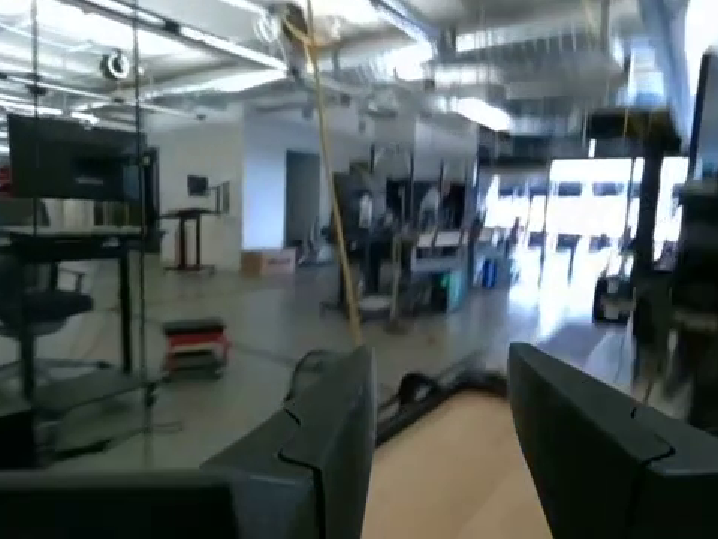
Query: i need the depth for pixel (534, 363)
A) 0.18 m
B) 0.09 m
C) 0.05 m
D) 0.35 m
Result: B)
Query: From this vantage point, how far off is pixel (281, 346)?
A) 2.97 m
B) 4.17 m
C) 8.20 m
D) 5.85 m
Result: B)
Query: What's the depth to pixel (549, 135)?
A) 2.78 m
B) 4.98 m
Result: B)
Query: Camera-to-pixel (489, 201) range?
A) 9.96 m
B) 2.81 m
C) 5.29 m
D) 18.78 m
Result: C)
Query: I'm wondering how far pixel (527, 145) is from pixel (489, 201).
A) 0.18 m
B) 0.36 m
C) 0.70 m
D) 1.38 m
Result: C)
